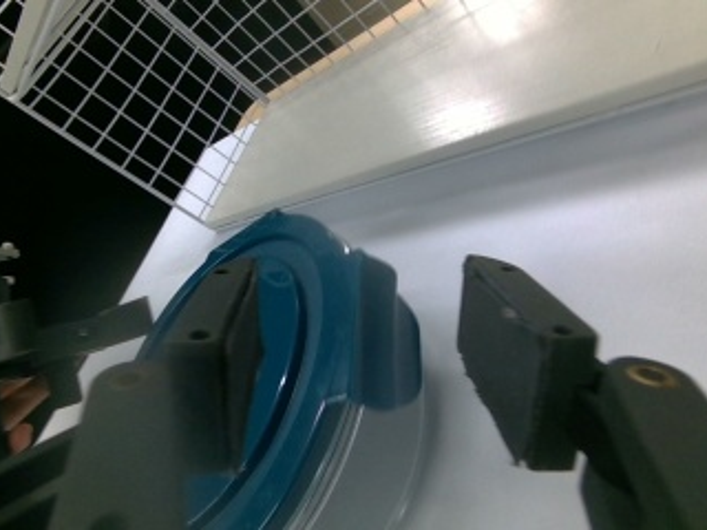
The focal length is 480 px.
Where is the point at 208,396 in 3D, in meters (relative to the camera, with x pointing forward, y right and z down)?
(0.068, -0.021, 0.019)

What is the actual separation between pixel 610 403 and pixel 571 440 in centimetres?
1.3

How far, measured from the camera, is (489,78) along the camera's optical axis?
9.60 inches

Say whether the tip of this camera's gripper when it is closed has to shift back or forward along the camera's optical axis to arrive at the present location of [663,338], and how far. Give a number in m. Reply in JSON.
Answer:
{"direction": "forward", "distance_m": 0.029}

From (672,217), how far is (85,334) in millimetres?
299

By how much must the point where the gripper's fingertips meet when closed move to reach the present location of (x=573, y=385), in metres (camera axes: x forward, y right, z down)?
(-0.040, 0.031, 0.011)

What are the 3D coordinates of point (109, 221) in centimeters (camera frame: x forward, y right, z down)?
(128.5, -67.8, -11.9)

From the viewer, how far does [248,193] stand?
0.404 m

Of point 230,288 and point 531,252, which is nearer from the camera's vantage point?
point 230,288

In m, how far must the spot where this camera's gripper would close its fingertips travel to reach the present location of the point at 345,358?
0.023

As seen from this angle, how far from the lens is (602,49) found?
0.199m

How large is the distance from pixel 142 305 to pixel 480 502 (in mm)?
229

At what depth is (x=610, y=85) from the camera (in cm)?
18.6

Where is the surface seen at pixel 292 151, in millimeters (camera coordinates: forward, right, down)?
(382, -49, -91)

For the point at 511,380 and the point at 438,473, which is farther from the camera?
the point at 438,473

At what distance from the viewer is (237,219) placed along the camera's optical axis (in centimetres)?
40.4

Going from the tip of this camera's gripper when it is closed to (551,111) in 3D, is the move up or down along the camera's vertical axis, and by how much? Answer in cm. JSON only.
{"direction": "up", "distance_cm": 6.9}

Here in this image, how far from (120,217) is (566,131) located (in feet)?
4.371

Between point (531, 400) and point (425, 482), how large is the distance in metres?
0.108

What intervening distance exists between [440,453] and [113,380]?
0.132 m

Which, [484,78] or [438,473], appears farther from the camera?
[484,78]

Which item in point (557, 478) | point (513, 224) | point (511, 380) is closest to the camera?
point (511, 380)

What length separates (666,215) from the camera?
0.524 feet

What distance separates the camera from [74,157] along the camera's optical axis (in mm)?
1247

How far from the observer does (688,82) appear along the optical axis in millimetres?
171

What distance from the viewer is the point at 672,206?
0.524ft

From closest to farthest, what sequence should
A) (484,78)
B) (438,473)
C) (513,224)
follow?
(438,473), (513,224), (484,78)
